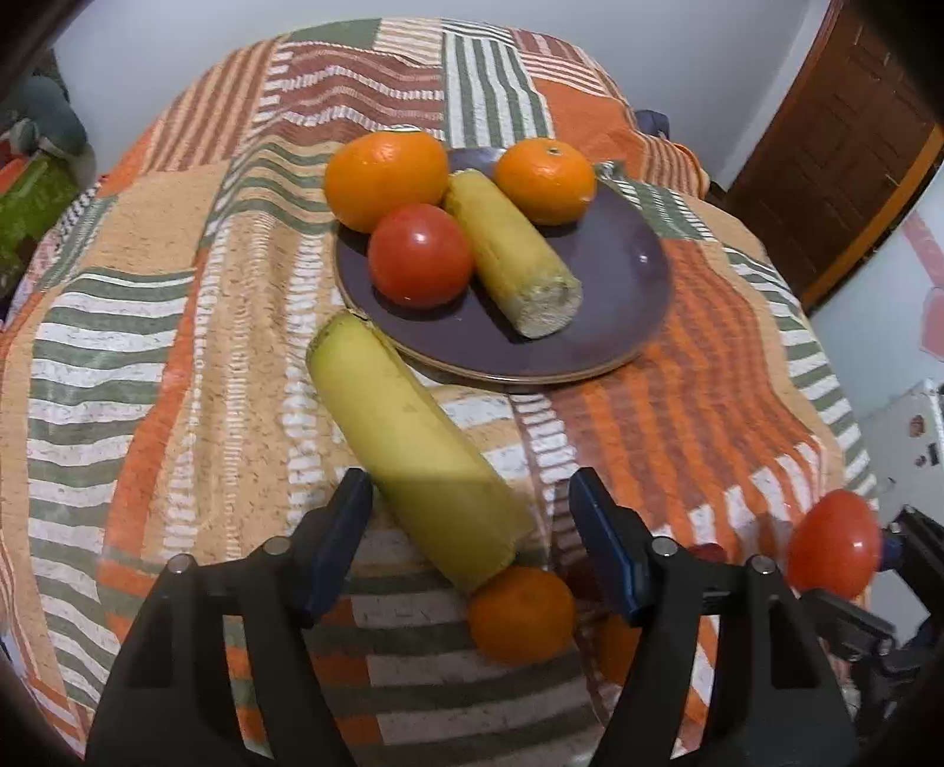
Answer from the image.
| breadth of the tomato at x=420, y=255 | 4.4 cm |
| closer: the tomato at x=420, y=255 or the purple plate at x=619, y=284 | the tomato |
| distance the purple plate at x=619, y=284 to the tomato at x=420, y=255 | 11.5 cm |
